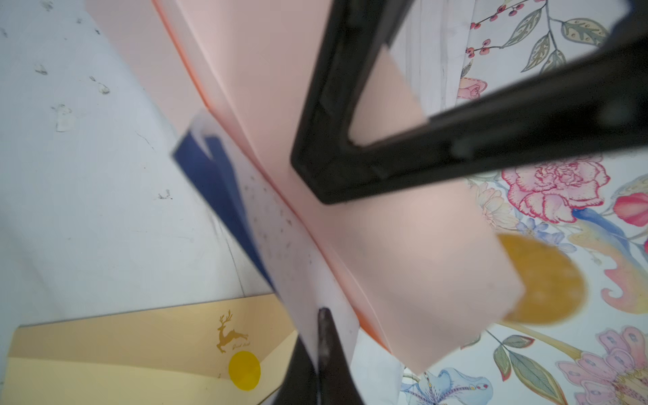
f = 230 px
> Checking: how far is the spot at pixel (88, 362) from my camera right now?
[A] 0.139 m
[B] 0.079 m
A
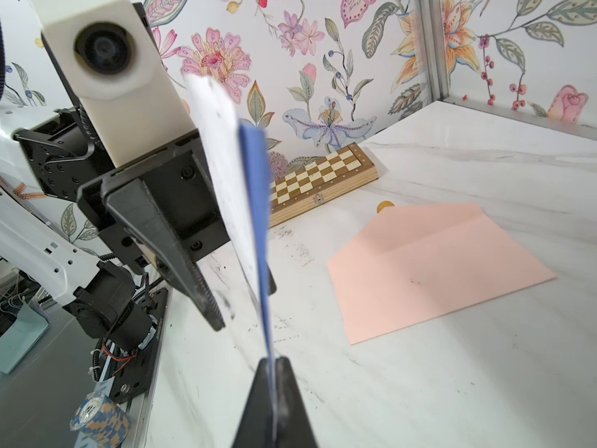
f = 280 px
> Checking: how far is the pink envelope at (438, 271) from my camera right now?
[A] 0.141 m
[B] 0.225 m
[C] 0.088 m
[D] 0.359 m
D
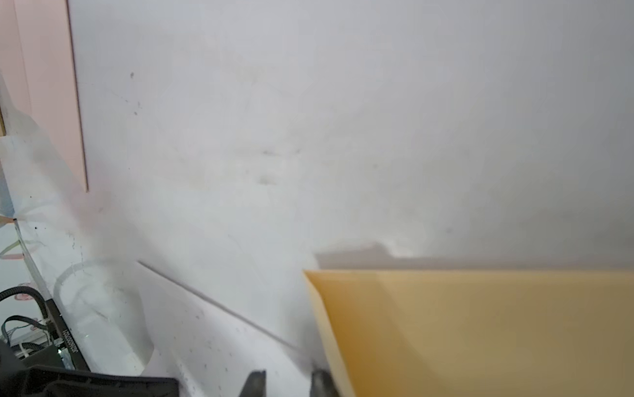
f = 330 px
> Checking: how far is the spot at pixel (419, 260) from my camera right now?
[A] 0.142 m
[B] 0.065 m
B
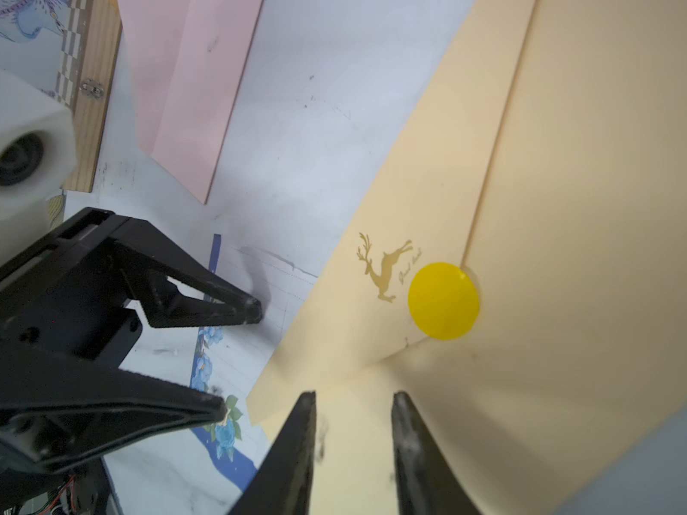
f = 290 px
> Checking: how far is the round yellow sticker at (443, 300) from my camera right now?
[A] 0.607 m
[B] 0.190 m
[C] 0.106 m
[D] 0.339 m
C
